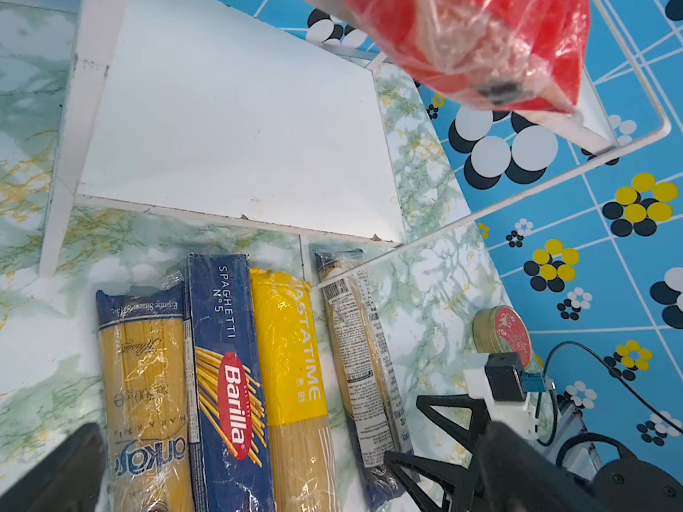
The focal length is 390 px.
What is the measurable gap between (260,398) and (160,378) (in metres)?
0.099

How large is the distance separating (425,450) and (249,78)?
47.5 centimetres

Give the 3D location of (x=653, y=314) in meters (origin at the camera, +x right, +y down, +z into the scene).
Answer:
(0.496, 0.086, 0.710)

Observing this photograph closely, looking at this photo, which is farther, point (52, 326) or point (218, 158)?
point (52, 326)

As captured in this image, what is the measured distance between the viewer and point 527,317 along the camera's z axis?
33.19 inches

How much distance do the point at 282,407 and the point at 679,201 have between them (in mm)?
660

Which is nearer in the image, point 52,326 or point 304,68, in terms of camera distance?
point 52,326

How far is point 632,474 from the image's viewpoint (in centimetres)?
31.0

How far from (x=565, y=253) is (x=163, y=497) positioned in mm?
742

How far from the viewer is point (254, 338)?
1.289ft

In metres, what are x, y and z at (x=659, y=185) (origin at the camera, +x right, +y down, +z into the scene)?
(0.487, -0.106, 0.664)

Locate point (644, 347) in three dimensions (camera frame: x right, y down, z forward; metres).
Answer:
(0.493, 0.138, 0.728)

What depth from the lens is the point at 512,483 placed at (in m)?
0.091

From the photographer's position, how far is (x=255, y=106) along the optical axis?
307mm

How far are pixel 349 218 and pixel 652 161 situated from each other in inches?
22.90

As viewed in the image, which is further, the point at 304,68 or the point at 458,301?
the point at 458,301

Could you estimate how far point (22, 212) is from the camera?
1.018 ft

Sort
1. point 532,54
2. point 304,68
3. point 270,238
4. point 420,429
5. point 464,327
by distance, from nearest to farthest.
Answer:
point 532,54 < point 304,68 < point 270,238 < point 420,429 < point 464,327

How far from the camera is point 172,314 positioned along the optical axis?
346 mm

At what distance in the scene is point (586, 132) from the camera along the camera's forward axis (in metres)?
0.237

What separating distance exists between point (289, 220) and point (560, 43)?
0.213 m

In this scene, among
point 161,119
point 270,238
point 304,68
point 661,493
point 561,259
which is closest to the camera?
point 161,119

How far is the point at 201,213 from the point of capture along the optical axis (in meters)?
0.250
